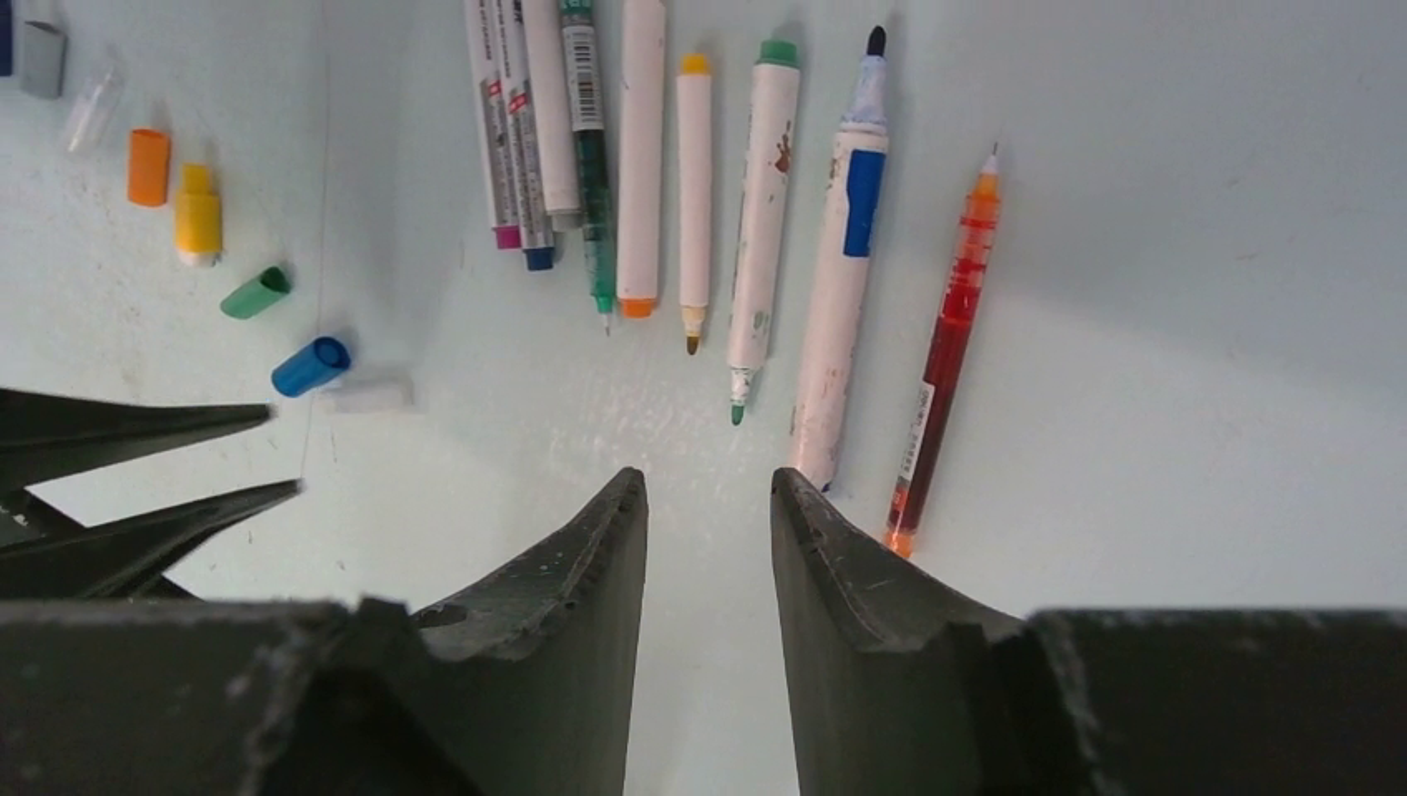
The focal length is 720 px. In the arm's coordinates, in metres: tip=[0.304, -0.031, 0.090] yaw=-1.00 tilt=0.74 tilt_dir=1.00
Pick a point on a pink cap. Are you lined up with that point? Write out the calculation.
Pink cap: pixel (510, 236)
Where the gripper would land, going straight down: (795, 408)
Error right in the picture ≈ -0.100 m
Error up in the picture ≈ 0.053 m
Picture right, in the arm's axes = (cos(yaw), sin(yaw)) = (cos(-1.00), sin(-1.00)) = (0.540, -0.841)
Picture up, in the arm's axes = (-sin(yaw), cos(yaw)) = (0.841, 0.540)
Move = error right × picture right + error up × picture up = -0.100 × (0.540, -0.841) + 0.053 × (0.841, 0.540) = (-0.009, 0.113) m
Target = tip + move = (0.304, -0.031) + (-0.009, 0.113) = (0.295, 0.082) m
Distance to move = √((-0.009)² + 0.113²) = 0.113 m
Lined up (within 0.02 m)? 0.113 ≥ 0.02, so no
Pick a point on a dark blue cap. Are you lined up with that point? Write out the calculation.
Dark blue cap: pixel (319, 364)
Where the gripper would land, going straight down: (795, 408)
Error right in the picture ≈ -0.193 m
Error up in the picture ≈ 0.004 m
Picture right, in the arm's axes = (cos(yaw), sin(yaw)) = (cos(-1.00), sin(-1.00)) = (0.540, -0.841)
Picture up, in the arm's axes = (-sin(yaw), cos(yaw)) = (0.841, 0.540)
Move = error right × picture right + error up × picture up = -0.193 × (0.540, -0.841) + 0.004 × (0.841, 0.540) = (-0.101, 0.164) m
Target = tip + move = (0.304, -0.031) + (-0.101, 0.164) = (0.203, 0.133) m
Distance to move = √((-0.101)² + 0.164²) = 0.193 m
Lined up (within 0.02 m)? 0.193 ≥ 0.02, so no
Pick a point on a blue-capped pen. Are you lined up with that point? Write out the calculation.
Blue-capped pen: pixel (861, 140)
Where the gripper would land, going straight down: (795, 408)
Error right in the picture ≈ 0.018 m
Error up in the picture ≈ 0.075 m
Picture right, in the arm's axes = (cos(yaw), sin(yaw)) = (cos(-1.00), sin(-1.00)) = (0.540, -0.841)
Picture up, in the arm's axes = (-sin(yaw), cos(yaw)) = (0.841, 0.540)
Move = error right × picture right + error up × picture up = 0.018 × (0.540, -0.841) + 0.075 × (0.841, 0.540) = (0.073, 0.025) m
Target = tip + move = (0.304, -0.031) + (0.073, 0.025) = (0.377, -0.006) m
Distance to move = √(0.073² + 0.025²) = 0.077 m
Lined up (within 0.02 m)? 0.077 ≥ 0.02, so no
